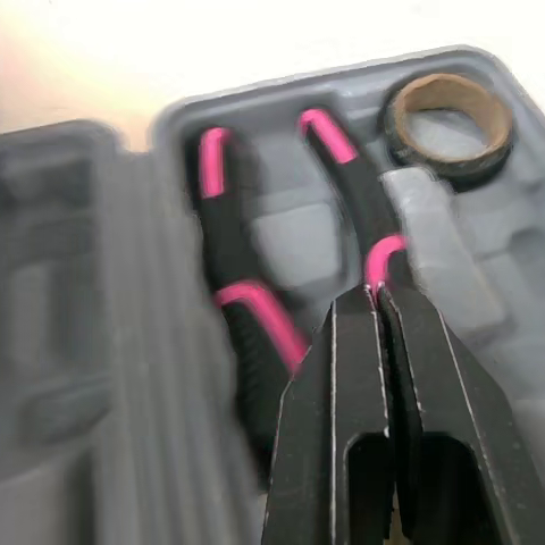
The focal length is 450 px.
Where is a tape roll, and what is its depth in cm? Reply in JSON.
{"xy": [437, 91], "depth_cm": 14.4}
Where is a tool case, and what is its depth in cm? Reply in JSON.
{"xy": [107, 439], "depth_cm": 9.8}
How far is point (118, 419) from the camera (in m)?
0.10
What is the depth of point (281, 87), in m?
0.14
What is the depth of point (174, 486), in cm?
8.9
